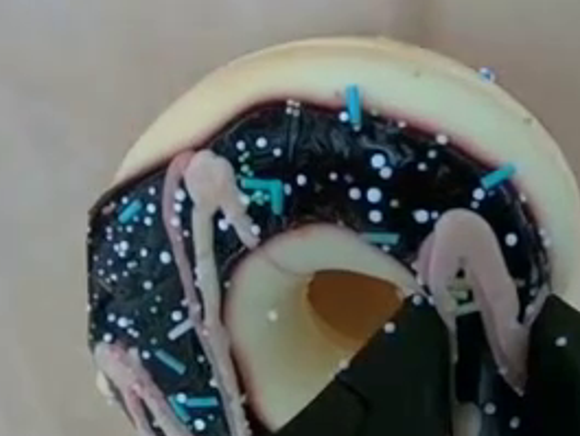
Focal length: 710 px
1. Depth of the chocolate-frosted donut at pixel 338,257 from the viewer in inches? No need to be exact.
4 in.
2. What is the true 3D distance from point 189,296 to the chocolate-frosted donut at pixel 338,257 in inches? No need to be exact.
1 in.
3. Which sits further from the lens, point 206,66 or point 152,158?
Point 206,66.
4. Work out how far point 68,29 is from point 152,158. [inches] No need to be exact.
2 in.
